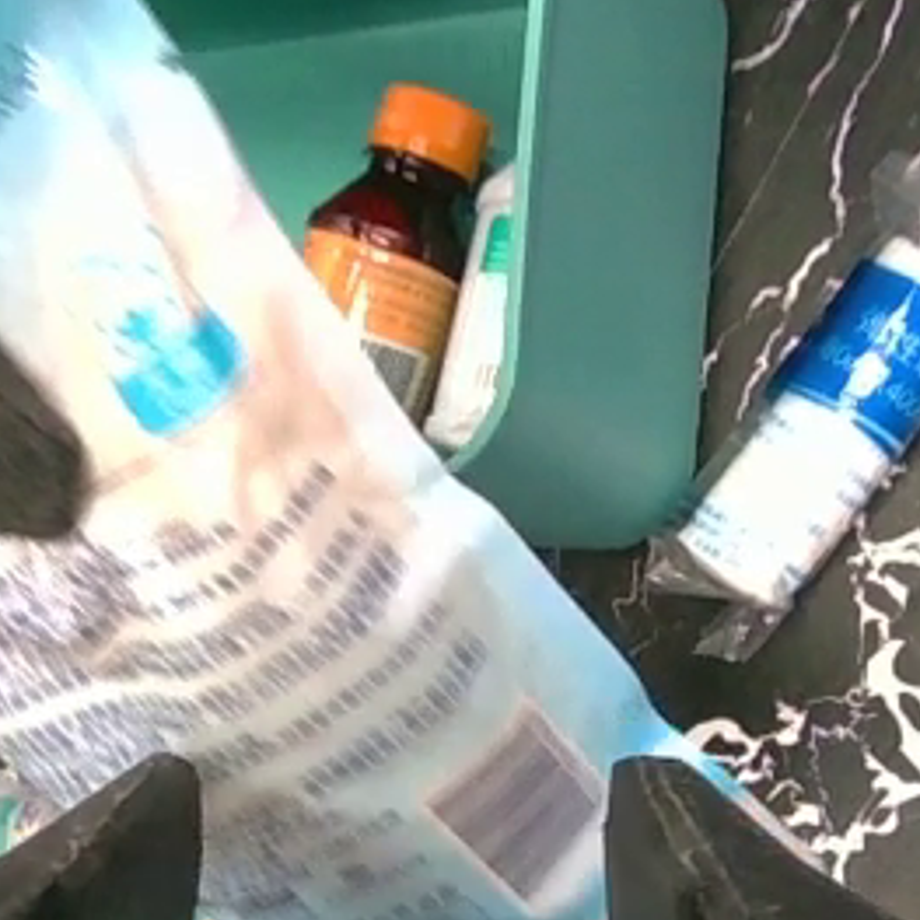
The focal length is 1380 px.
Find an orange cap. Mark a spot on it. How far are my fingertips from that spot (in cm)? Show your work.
Where the fingertips would meet: pixel (399, 780), depth ≈ 14.9 cm
Orange cap: pixel (428, 124), depth ≈ 33.8 cm
Forward = object depth - fingertip depth = 33.8 - 14.9 = 18.9 cm
Right of the fingertips ≈ -0.3 cm
Down from the fingertips ≈ -14.0 cm
Straight-line distance = √(forward² + right² + down²) = √(18.9² + (-0.3)² + (-14.0)²) = 23.5 cm
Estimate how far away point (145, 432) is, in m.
0.125
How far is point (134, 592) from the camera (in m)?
0.136
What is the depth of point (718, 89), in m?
0.333
